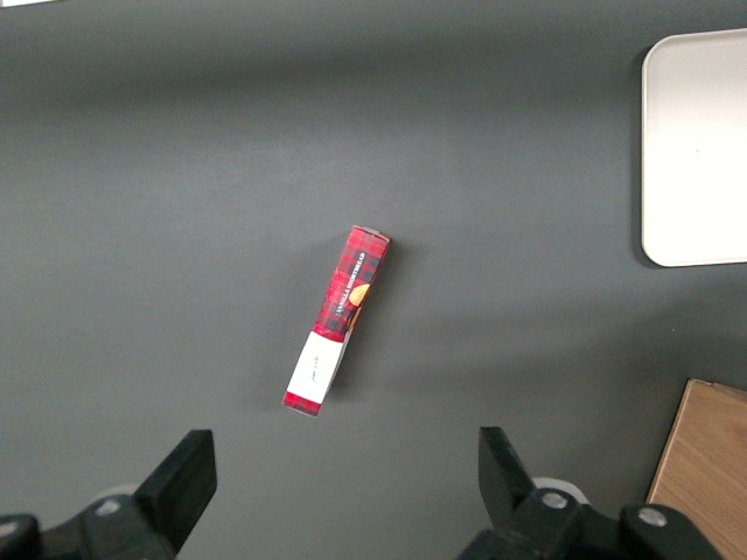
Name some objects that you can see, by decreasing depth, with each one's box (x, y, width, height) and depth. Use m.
- white plastic tray: [642, 29, 105, 237], 0.519 m
- red plaid box: [284, 226, 106, 190], 0.483 m

